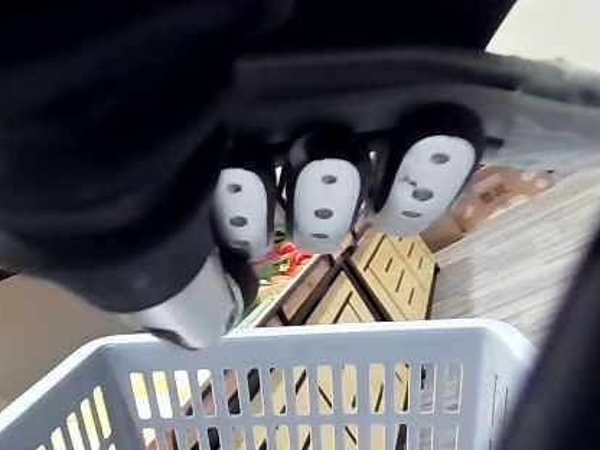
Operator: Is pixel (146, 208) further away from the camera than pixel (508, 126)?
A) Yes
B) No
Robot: B
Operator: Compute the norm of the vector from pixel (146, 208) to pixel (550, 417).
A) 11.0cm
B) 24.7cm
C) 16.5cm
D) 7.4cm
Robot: D
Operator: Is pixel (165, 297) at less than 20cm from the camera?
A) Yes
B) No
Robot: A
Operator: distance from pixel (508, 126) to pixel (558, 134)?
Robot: 1.0cm
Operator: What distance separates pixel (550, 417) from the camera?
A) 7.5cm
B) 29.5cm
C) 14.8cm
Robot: A
